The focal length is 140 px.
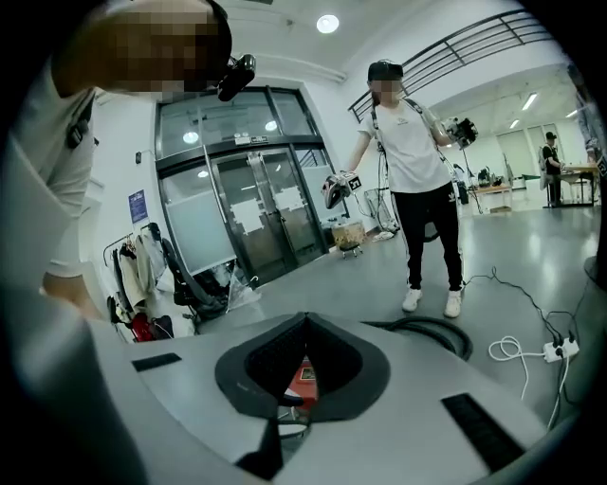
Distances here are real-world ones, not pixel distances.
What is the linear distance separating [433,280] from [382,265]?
69.7 centimetres

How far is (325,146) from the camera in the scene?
3018 mm

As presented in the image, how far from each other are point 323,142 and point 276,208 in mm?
2057

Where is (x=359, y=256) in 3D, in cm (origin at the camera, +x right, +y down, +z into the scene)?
(88.4, 23.2, 226.0)

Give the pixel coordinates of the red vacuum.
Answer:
(304, 375)

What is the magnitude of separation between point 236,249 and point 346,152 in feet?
10.43

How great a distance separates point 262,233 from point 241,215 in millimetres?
478

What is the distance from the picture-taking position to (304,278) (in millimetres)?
2159

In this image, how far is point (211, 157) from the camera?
203.7 centimetres

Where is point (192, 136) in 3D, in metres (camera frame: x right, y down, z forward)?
(-2.134, -1.977, 1.891)

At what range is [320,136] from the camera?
2.97 meters

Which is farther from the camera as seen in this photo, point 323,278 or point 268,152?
point 268,152

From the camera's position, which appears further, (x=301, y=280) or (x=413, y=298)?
(x=301, y=280)

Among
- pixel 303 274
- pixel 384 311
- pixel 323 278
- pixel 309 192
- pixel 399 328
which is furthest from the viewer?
pixel 309 192

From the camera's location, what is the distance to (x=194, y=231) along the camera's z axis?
6.555 ft

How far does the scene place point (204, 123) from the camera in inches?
77.69

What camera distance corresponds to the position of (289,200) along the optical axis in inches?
106.23

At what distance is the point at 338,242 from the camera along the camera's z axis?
2.92 meters
